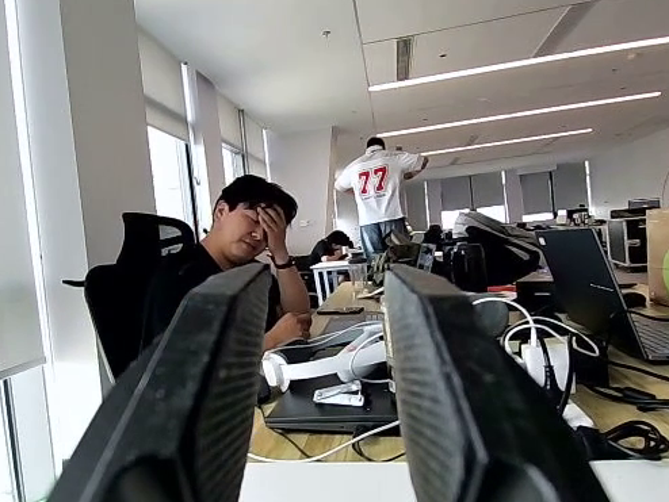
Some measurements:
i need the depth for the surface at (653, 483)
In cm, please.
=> 38.2 centimetres
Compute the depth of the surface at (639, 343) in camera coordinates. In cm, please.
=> 71.3 centimetres
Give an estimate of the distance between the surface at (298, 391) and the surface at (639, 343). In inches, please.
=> 23.3 inches
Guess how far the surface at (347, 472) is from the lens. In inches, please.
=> 17.8 inches
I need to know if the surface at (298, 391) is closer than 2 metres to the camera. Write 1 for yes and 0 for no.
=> 1
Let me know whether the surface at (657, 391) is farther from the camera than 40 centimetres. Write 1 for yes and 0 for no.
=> 1
